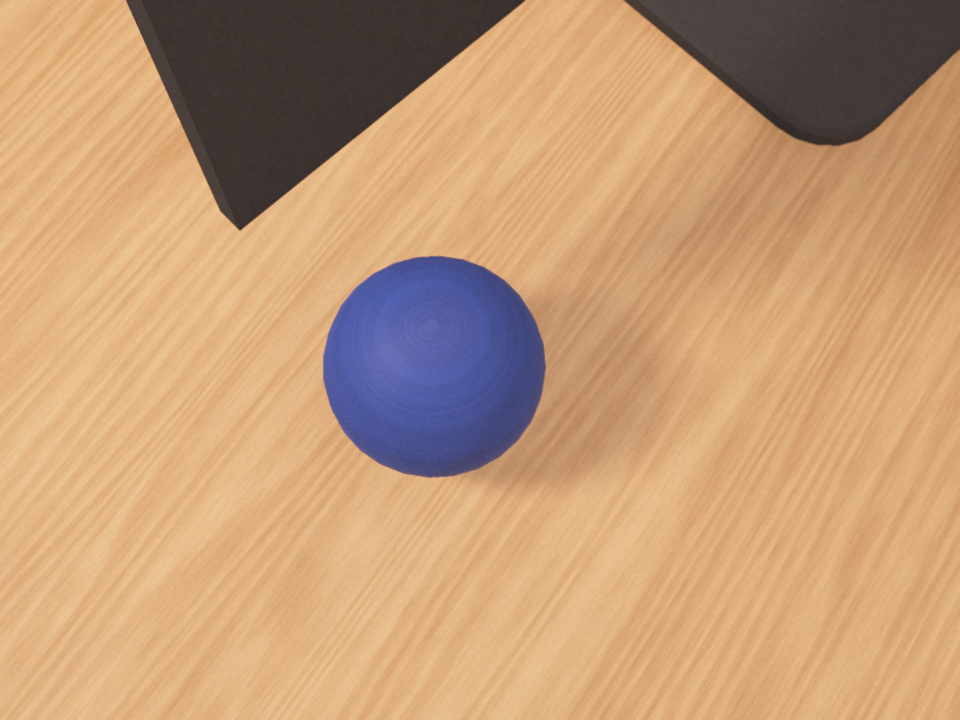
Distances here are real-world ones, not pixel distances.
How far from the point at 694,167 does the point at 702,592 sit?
0.494ft

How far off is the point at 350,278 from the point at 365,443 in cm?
8.2

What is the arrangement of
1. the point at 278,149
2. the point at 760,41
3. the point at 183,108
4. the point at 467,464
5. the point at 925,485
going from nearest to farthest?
1. the point at 183,108
2. the point at 278,149
3. the point at 467,464
4. the point at 925,485
5. the point at 760,41

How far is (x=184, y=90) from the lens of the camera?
0.725 feet

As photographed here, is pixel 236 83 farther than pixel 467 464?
No

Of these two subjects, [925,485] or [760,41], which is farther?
[760,41]

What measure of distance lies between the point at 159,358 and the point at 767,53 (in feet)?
0.790

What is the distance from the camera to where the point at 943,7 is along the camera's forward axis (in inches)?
15.93

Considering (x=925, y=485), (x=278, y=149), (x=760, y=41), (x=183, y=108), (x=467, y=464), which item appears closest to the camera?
(x=183, y=108)

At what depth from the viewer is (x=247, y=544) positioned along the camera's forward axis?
34.3 centimetres

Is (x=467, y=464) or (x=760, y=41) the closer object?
(x=467, y=464)

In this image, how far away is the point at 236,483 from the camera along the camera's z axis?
1.147 ft

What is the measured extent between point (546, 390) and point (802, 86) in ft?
0.480

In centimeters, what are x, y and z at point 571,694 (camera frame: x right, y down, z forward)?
(2.8, 10.1, 32.9)

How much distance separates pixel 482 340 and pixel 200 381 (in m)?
0.112

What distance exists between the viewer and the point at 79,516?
1.133ft

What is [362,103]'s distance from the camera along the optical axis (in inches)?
10.96

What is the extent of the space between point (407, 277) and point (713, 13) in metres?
0.176

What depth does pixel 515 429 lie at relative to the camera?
31.4cm

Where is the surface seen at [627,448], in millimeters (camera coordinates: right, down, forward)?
(48, 29, 356)

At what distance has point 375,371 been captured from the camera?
29.9cm

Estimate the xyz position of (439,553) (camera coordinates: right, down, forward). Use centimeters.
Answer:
(-1.3, 6.1, 34.3)

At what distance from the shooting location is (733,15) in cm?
40.2
